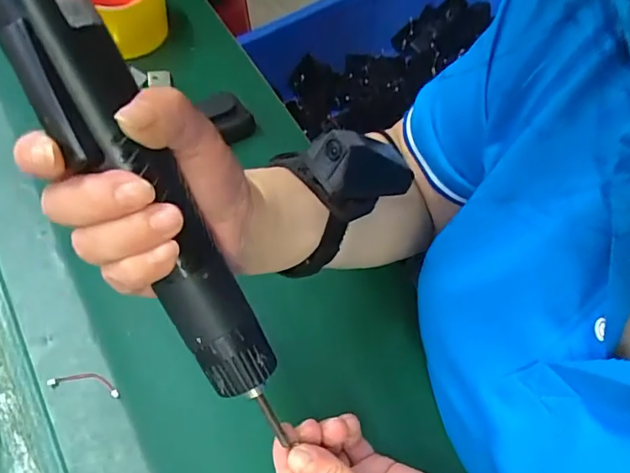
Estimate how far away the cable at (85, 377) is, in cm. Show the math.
Opposite edges: (46, 381), (119, 392)
Real size: about 5.4 cm
Apparent size = sqrt((119 - 46)^2 + (392 - 381)^2) = 74 px
Focal length: about 520 px
Depth = focal length * real size / apparent size = 520 * 5.4 / 74 = 37.9 cm
